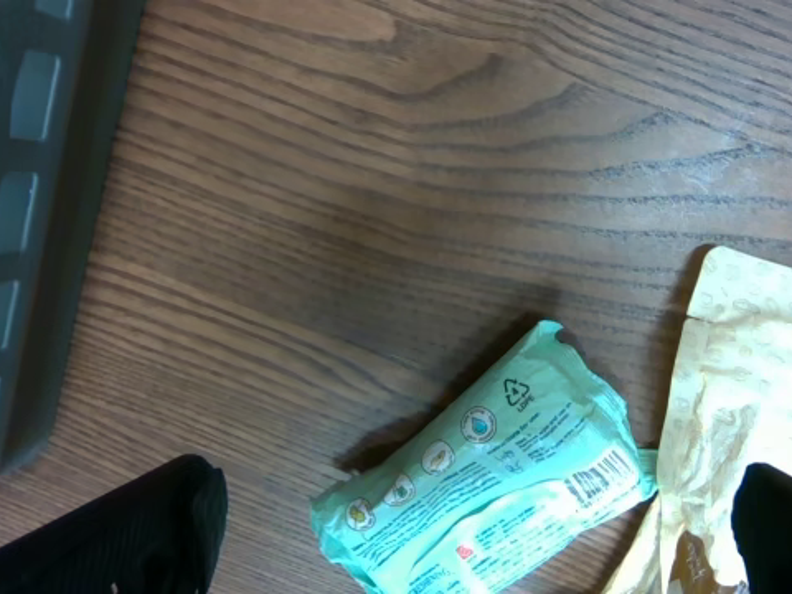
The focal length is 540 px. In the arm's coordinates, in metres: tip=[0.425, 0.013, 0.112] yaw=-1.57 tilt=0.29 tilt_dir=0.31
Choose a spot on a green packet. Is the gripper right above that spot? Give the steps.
Green packet: pixel (523, 467)
Where the gripper would land: (498, 330)
Error right in the picture ~ 0.011 m
Error up in the picture ~ -0.044 m
Picture right, in the arm's axes = (cos(yaw), sin(yaw)) = (cos(-1.57), sin(-1.57)) = (0.001, -1.000)
Picture up, in the arm's axes = (-sin(yaw), cos(yaw)) = (1.000, 0.001)
Move = error right * picture right + error up * picture up = 0.011 * (0.001, -1.000) + (-0.044) * (1.000, 0.001) = (-0.044, -0.011) m
New position = tip + move = (0.425, 0.013) + (-0.044, -0.011) = (0.381, 0.002) m
Length of the move = sqrt((-0.044)**2 + (-0.011)**2) = 0.045 m
Lined up (within 0.02 m)? 0.045 >= 0.02, so no
